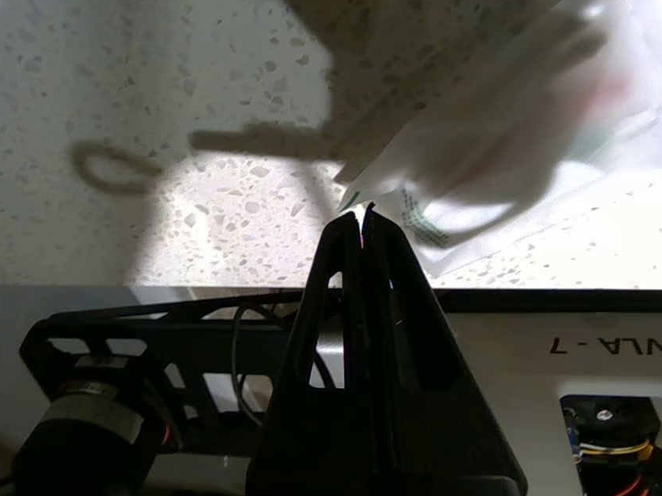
Compare the speckled tabletop at <11, 108> with the spot at pixel <191, 9>: which one is closer to the camera?
[1] the speckled tabletop at <11, 108>
[2] the spot at pixel <191, 9>
2
Compare the spot at pixel <120, 3> with the spot at pixel <95, 116>: which one is closer to the camera?
[1] the spot at pixel <120, 3>
[2] the spot at pixel <95, 116>
1
Compare the spot at pixel <210, 419> with the spot at pixel <28, 138>: which one is closer to the camera?
[1] the spot at pixel <210, 419>
[2] the spot at pixel <28, 138>
2
Compare the spot at pixel <164, 435> with the spot at pixel <172, 227>: which one is closer to the camera?
[1] the spot at pixel <172, 227>
[2] the spot at pixel <164, 435>
1
